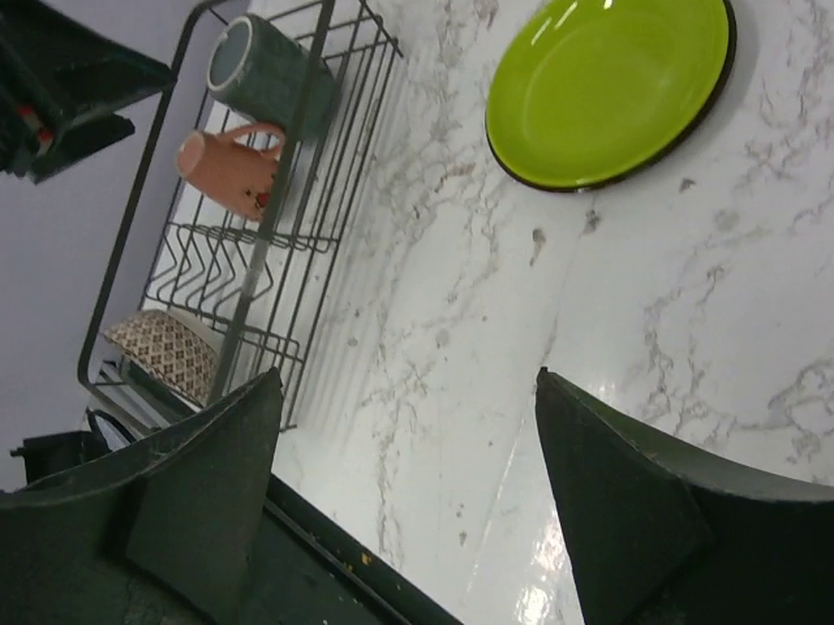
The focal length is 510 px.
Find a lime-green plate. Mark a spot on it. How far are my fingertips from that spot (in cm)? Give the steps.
Where the fingertips would meet: pixel (408, 385), depth ≈ 14.9 cm
Lime-green plate: pixel (603, 83), depth ≈ 33.1 cm
Forward = object depth - fingertip depth = 33.1 - 14.9 = 18.2 cm
Right of the fingertips ≈ 12.6 cm
Down from the fingertips ≈ -17.1 cm
Distance = sqrt(forward^2 + right^2 + down^2) = sqrt(18.2^2 + 12.6^2 + (-17.1)^2) = 28.0 cm
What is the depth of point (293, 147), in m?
0.36
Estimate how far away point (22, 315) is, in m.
0.65
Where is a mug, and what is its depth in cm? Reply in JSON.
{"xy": [230, 172], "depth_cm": 46.9}
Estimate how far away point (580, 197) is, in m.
0.34
